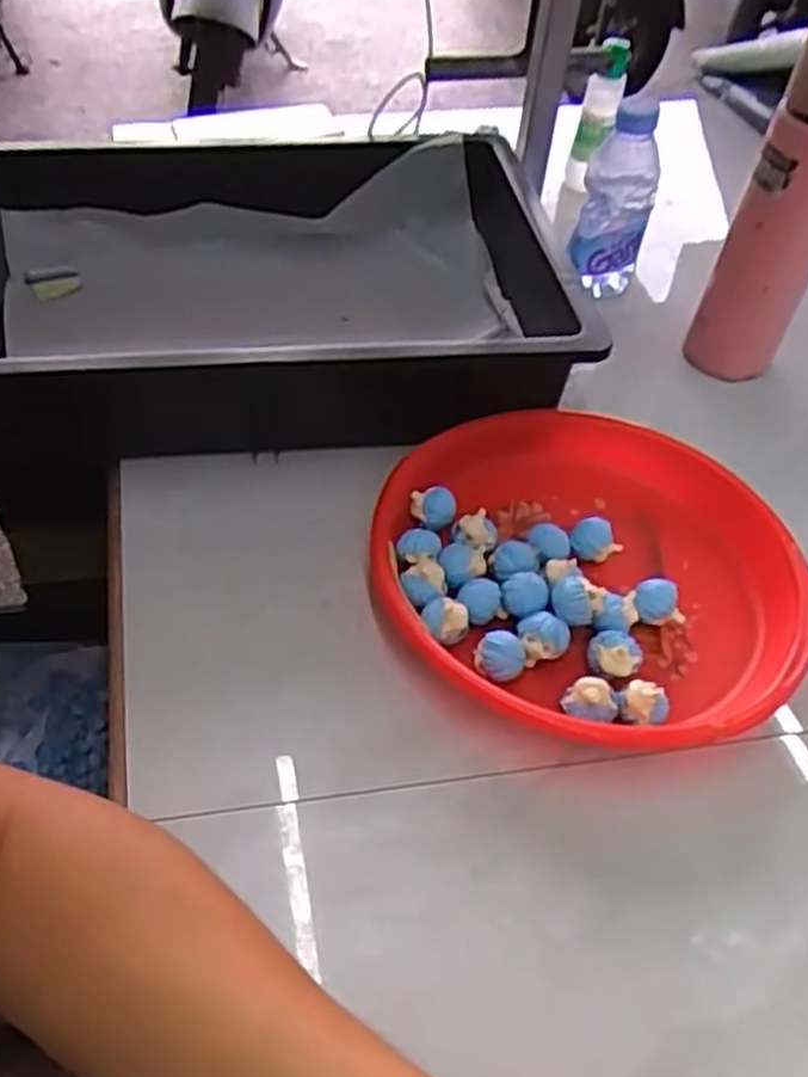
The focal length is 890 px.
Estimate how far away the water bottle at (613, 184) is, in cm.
70.9
